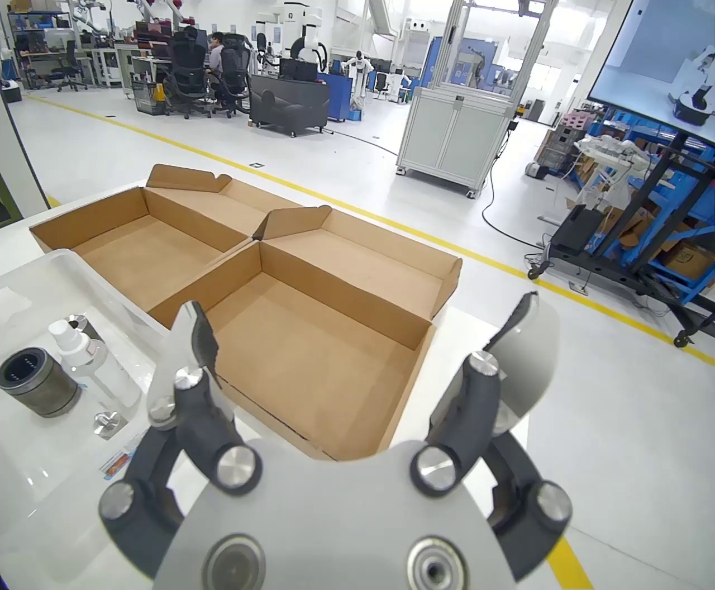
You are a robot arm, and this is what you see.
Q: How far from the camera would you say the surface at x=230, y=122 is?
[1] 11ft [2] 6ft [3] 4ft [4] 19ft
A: 1
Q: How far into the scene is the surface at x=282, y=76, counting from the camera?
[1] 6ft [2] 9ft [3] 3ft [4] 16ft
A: 2
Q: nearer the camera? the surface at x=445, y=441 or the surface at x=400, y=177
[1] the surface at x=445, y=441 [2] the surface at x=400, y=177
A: 1
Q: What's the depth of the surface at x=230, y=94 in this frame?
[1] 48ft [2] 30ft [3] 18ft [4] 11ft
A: 4
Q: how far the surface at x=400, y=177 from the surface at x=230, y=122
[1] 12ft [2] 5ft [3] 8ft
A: 3
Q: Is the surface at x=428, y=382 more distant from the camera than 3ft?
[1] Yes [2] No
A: 2
